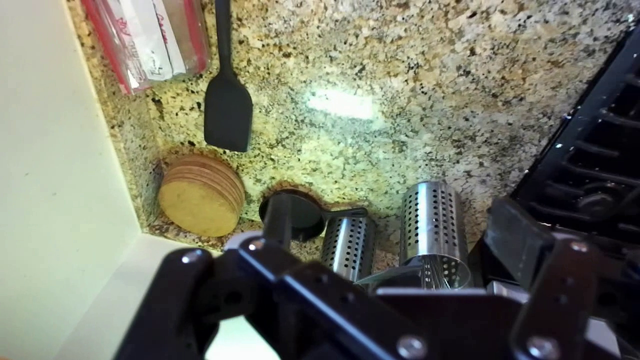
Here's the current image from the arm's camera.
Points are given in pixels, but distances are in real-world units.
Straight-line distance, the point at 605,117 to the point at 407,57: 31.1 cm.
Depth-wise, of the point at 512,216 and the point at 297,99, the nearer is the point at 512,216.
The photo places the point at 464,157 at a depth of 68.0 cm.
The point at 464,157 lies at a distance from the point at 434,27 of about 24.9 cm.
